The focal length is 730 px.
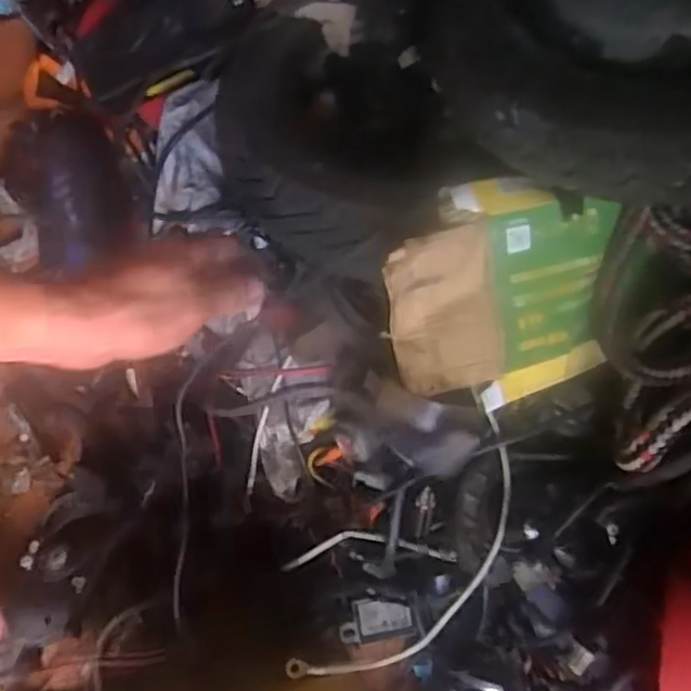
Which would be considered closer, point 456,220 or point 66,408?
point 456,220

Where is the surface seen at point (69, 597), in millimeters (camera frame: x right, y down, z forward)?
(-302, 276, 801)

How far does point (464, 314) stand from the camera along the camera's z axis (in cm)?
48.9

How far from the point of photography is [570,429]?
20.85 inches

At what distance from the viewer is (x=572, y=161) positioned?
0.436 m

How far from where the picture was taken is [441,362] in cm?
48.9

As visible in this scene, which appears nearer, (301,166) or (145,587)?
(301,166)

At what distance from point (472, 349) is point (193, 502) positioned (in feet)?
1.228

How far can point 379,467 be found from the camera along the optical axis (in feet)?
2.005

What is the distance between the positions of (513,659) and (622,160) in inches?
19.87

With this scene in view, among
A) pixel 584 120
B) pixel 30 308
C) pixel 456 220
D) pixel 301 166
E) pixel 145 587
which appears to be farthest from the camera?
pixel 145 587

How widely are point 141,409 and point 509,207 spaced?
0.515m

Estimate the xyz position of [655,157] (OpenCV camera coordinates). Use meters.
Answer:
(0.172, -0.104, 0.405)

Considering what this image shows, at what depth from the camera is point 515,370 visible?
19.63 inches

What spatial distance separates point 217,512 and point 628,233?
1.498 ft

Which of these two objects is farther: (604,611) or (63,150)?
(63,150)

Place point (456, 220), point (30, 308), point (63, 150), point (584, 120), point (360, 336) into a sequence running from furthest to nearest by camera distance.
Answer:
1. point (63, 150)
2. point (360, 336)
3. point (456, 220)
4. point (584, 120)
5. point (30, 308)

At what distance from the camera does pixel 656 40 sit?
433 mm

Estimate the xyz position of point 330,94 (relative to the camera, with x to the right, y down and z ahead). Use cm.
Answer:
(-1.5, -25.4, 74.1)

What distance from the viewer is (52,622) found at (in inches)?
31.29

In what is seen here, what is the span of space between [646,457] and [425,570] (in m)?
0.237

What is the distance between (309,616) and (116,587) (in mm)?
215

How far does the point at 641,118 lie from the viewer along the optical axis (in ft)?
1.327
